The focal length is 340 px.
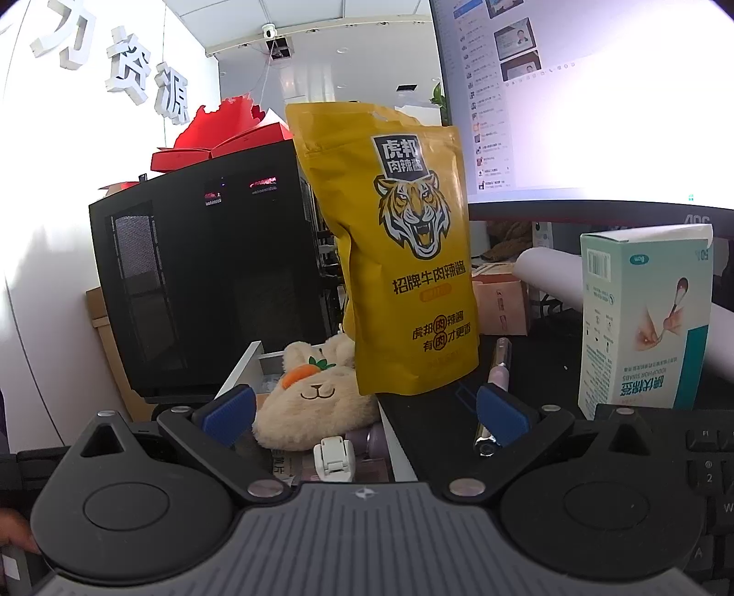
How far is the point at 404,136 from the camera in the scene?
22.7 cm

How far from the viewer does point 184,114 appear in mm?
1636

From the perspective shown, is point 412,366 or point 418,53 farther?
point 418,53

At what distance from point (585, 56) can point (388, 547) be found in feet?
1.158

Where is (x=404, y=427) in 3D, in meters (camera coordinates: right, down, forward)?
(0.025, 0.077, 0.210)

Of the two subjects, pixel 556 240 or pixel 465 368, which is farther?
pixel 556 240

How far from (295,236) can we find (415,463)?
0.400 m

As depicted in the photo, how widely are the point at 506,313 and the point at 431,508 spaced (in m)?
0.280

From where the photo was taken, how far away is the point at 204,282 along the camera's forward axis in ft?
1.677

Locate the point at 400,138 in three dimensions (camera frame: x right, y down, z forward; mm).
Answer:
(25, -122, 225)

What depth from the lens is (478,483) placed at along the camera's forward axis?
0.057 metres

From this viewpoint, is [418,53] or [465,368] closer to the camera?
[465,368]

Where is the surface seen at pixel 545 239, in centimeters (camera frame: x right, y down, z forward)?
(37.7, -14.5, 63.8)

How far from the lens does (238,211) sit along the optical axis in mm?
484

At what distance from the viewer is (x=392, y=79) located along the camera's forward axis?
9.630 feet

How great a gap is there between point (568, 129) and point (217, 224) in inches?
18.99

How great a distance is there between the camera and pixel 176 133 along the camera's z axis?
1603 mm

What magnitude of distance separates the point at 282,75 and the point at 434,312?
3.341 metres

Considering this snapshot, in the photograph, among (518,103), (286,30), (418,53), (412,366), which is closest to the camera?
(412,366)

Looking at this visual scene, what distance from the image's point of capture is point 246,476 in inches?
2.35

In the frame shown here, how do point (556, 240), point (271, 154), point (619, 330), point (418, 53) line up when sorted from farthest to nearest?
point (418, 53), point (556, 240), point (271, 154), point (619, 330)

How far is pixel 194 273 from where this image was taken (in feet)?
1.662

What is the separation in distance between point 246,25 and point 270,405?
2.838 meters
